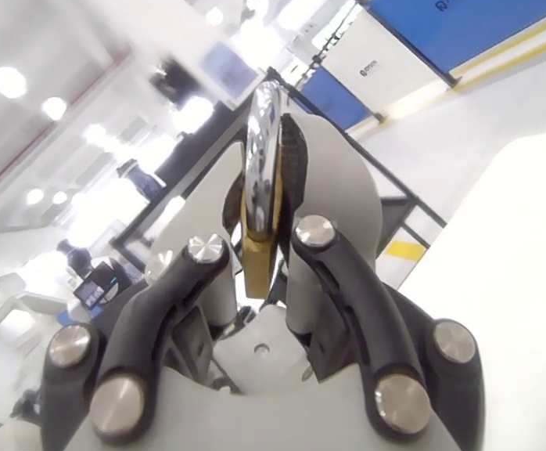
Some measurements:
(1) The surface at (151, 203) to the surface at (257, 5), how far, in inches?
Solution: approx. 203.7 in
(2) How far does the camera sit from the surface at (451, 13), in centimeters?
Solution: approx. 245.3 cm
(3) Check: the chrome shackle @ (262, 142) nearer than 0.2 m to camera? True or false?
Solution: true
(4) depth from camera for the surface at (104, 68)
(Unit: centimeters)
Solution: approx. 473.8 cm
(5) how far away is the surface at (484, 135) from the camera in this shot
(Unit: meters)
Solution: approx. 2.135 m
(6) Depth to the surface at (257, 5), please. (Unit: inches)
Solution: approx. 206.9 in
